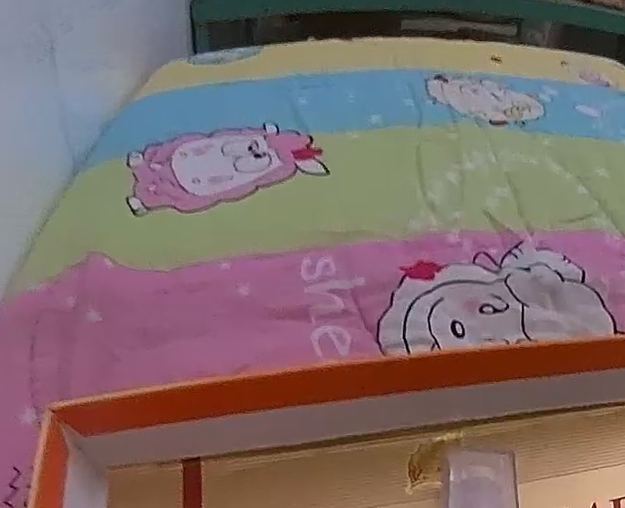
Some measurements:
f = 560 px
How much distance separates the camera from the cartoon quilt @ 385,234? 26 cm.
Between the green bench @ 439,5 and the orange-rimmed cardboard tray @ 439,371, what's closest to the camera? The orange-rimmed cardboard tray.
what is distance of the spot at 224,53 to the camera 55 cm.
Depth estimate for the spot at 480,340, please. 20 cm.
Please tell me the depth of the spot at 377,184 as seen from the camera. 30 cm.
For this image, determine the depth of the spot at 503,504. 12 cm.
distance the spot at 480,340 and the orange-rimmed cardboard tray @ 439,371 5 cm.
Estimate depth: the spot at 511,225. 26 cm.
